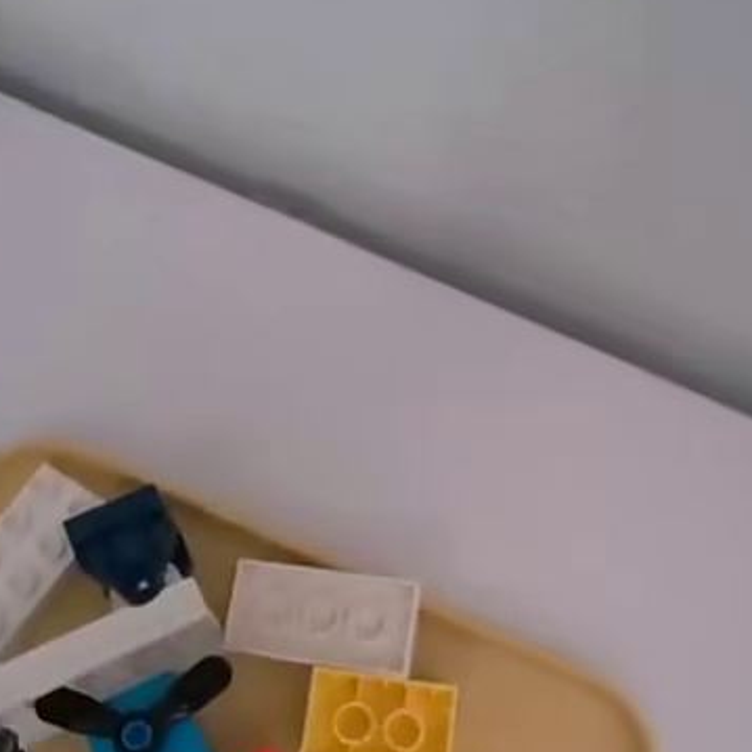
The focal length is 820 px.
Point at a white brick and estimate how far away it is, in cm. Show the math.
Location: (325, 616)
Endpoints: (229, 606), (414, 629)
Span in the image = sqrt((414 - 229)^2 + (629 - 606)^2) = 186 px
Physical span: about 6.5 cm
Depth = focal length * physical span / span in the image = 820 * 6.5 / 186 = 28.7 cm
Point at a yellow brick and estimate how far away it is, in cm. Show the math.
Location: (382, 725)
Endpoints: (304, 720), (452, 737)
Span in the image = sqrt((452 - 304)^2 + (737 - 720)^2) = 149 px
Physical span: about 4.8 cm
Depth = focal length * physical span / span in the image = 820 * 4.8 / 149 = 26.4 cm
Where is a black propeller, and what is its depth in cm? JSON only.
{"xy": [141, 725], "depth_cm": 25.7}
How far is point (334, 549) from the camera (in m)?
0.309
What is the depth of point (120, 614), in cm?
25.5
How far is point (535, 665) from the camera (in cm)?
29.7
